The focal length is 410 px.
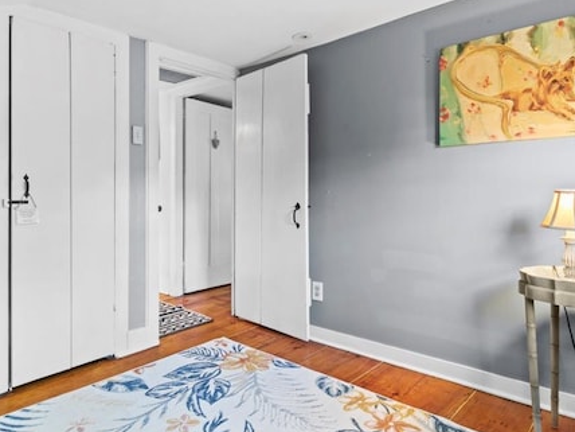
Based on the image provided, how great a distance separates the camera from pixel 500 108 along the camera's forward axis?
228 cm

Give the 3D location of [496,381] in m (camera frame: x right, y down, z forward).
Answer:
(1.09, 0.88, 2.38)

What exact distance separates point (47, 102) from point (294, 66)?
5.47ft

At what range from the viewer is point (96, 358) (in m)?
2.51

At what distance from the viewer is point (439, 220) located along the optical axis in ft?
8.27

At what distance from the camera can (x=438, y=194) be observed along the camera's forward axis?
2.52 metres

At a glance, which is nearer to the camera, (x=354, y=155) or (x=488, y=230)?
(x=488, y=230)

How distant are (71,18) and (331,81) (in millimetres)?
1745

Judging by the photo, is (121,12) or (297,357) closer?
(121,12)

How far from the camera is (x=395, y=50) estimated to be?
2.64 m

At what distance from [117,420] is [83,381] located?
55 centimetres

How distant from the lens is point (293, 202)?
118 inches

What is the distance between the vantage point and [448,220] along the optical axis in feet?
8.19

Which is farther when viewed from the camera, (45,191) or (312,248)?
(312,248)

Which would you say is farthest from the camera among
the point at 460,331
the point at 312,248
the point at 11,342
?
the point at 312,248

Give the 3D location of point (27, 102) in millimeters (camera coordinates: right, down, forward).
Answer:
(-1468, -639, 2119)

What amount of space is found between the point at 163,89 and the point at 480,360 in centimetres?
369

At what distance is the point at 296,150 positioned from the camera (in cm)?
296

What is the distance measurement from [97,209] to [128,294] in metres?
0.63

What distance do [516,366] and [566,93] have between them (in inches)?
54.3

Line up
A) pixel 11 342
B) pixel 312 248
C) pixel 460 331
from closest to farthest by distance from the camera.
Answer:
pixel 11 342 → pixel 460 331 → pixel 312 248

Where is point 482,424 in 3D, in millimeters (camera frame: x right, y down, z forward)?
(888, 964, 2074)

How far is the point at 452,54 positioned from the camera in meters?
2.42
